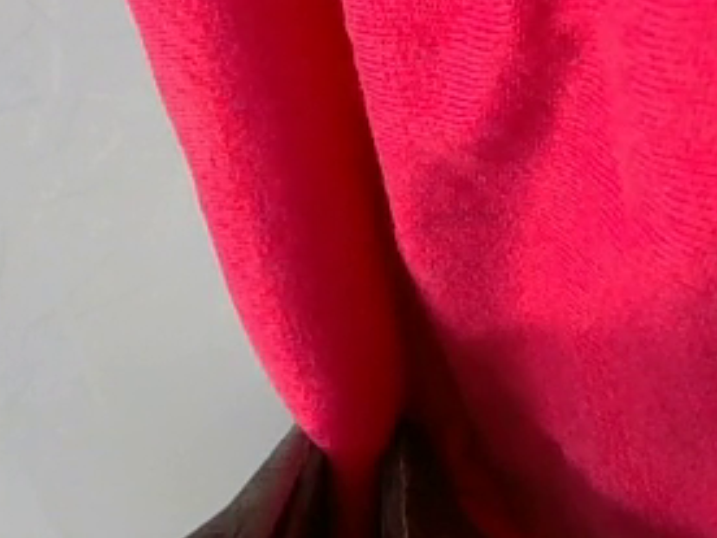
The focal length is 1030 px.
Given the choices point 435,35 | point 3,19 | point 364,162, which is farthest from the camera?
point 3,19

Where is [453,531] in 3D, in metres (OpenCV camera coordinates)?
(0.009, 0.026, 0.100)

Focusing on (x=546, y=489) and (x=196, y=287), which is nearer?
(x=546, y=489)

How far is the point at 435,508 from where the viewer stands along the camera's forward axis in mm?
107

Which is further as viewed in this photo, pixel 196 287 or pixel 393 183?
pixel 196 287

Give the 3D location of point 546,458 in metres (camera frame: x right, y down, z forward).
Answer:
(0.021, 0.021, 0.113)

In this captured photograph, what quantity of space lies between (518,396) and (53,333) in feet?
1.771

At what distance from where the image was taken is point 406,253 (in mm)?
123

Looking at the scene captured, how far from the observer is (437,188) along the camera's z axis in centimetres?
11.2

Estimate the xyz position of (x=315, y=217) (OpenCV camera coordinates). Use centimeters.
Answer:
(-0.5, -0.6, 12.2)

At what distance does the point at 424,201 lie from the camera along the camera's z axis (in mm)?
114

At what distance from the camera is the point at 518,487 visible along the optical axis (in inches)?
4.81

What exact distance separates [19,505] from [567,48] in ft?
2.008

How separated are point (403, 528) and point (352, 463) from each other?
0.026m

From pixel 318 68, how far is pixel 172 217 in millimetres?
509

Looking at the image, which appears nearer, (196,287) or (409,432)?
(409,432)

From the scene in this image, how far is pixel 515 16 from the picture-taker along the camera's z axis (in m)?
0.087

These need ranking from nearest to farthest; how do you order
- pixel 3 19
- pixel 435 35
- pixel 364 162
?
pixel 435 35 < pixel 364 162 < pixel 3 19

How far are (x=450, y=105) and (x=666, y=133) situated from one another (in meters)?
0.031

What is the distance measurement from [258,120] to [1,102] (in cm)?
51.0

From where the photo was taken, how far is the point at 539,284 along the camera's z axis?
105 millimetres

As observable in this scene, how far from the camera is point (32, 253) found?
604mm

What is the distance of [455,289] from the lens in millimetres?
118
